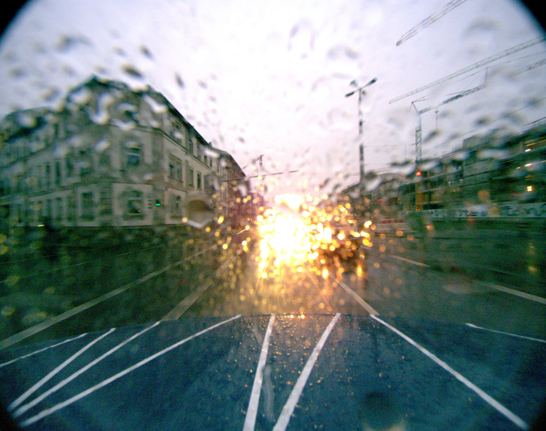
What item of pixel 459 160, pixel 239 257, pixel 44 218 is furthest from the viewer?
pixel 459 160

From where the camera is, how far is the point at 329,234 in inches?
329

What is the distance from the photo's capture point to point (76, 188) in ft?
54.6

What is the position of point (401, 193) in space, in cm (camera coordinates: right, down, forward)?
(1055, -200, 1588)

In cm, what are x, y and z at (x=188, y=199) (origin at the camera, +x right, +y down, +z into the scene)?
(-952, -199, 2119)

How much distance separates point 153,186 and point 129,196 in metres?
1.93

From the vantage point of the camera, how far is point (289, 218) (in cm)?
2978

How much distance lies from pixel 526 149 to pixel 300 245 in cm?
5263

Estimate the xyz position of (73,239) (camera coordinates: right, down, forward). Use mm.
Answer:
(-17552, 1894, 16793)

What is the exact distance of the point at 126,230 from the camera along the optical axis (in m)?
15.3

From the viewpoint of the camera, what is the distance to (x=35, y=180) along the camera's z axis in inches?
862

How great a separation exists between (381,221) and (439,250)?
379 cm

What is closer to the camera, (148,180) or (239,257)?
(239,257)

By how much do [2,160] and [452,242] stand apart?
5305cm

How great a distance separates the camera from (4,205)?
28.0 metres

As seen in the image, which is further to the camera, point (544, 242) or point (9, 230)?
point (9, 230)

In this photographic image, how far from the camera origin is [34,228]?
22.3 metres

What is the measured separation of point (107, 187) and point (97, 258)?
18.5ft

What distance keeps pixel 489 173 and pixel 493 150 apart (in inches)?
189

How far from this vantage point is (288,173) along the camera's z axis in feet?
56.0

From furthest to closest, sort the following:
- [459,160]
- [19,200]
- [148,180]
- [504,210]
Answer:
[459,160], [504,210], [19,200], [148,180]

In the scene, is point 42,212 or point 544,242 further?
point 42,212

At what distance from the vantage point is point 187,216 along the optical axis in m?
21.1
